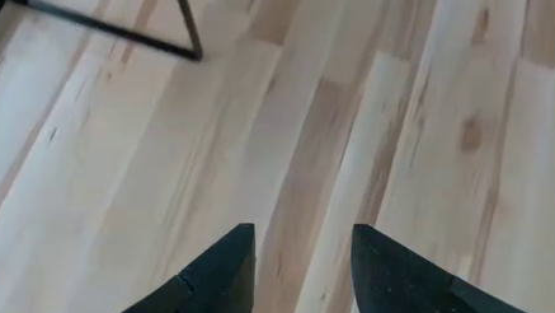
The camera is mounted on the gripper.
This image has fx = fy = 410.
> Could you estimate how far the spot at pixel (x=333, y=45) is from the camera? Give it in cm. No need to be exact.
41cm
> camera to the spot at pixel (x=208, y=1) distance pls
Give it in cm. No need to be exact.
42cm
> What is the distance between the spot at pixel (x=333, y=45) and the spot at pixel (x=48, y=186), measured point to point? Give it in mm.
297mm
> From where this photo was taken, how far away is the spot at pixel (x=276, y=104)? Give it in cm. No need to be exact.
39cm
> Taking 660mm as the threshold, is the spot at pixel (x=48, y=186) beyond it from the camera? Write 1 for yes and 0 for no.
0
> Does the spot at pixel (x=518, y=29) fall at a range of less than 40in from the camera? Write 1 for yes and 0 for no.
1
